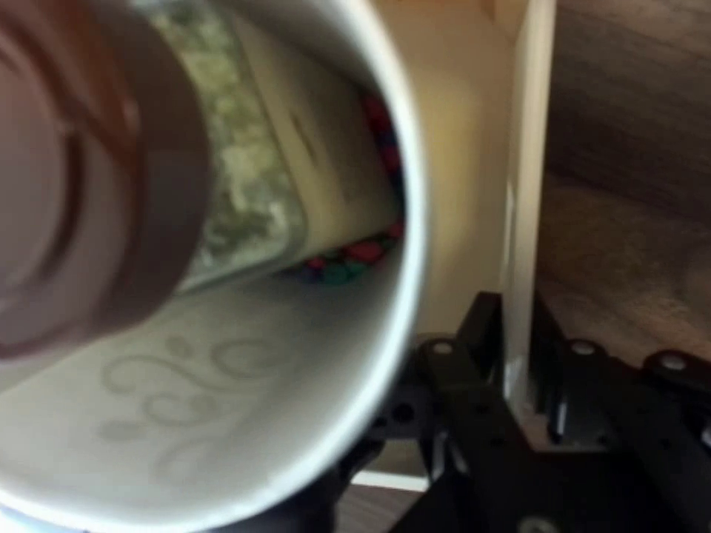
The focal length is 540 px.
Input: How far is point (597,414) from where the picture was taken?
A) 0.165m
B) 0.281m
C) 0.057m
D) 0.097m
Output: D
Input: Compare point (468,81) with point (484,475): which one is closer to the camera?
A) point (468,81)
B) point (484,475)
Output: B
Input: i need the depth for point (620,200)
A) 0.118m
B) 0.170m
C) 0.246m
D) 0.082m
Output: B
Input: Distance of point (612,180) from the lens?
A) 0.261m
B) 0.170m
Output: B
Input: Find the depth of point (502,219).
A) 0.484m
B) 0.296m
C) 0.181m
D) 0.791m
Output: C
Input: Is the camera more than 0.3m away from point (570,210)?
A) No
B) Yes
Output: A
